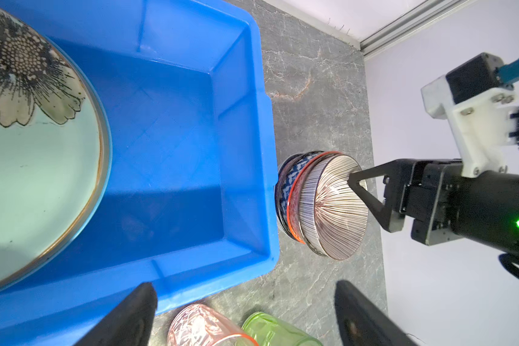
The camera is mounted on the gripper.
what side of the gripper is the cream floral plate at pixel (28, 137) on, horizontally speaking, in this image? left
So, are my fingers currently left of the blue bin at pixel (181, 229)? nope
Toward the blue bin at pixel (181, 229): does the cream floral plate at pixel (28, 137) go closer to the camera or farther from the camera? farther
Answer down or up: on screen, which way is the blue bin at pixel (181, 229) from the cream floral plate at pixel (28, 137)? down
